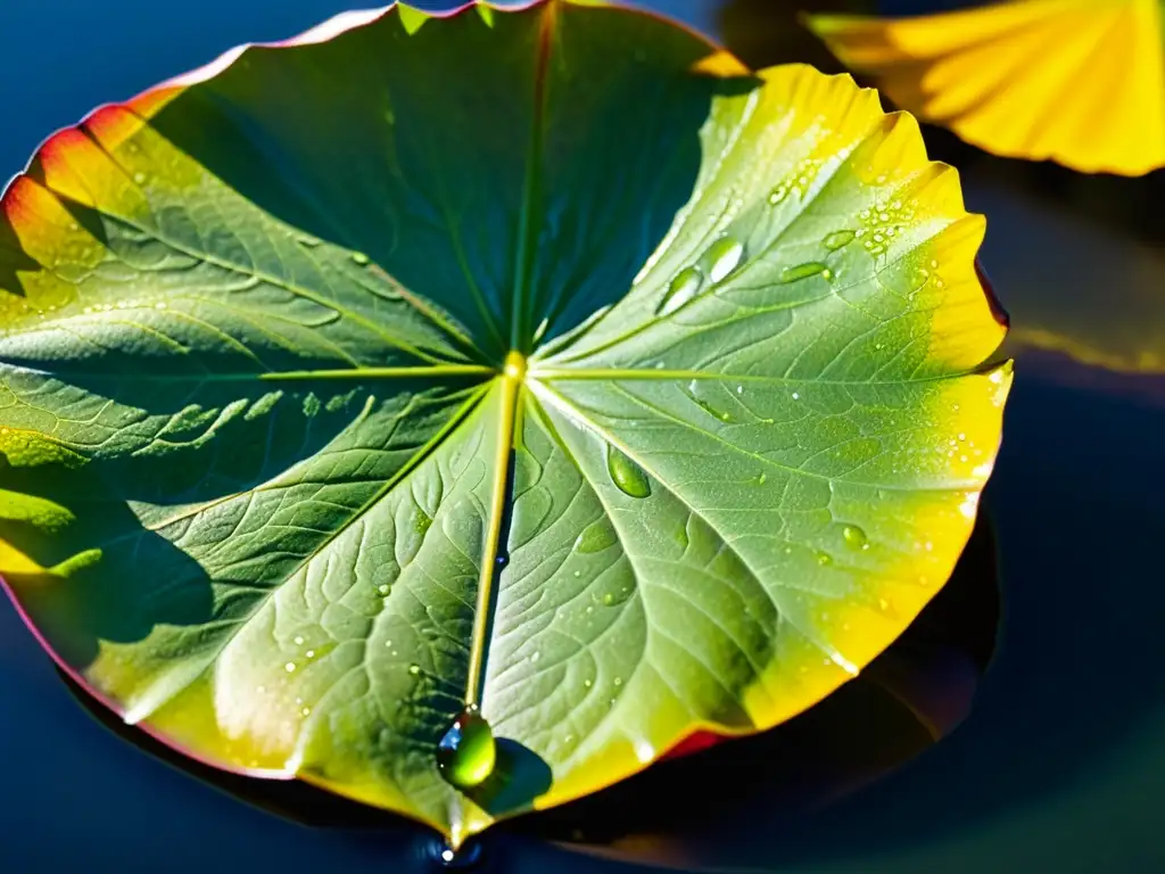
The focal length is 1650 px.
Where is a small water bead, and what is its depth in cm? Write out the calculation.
Pixel: (468, 750)
Edges: (462, 788), (474, 707)
Size in pixels = √((474 − 462)² + (788 − 707)²) = 82 px
True size ≈ 1.3 cm
Distance from the camera = focal length × true size / size in pixels = 1650 × 1.3 / 82 = 26.2 cm
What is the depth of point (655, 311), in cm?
31.0
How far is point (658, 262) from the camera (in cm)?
31.8
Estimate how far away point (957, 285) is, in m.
0.293
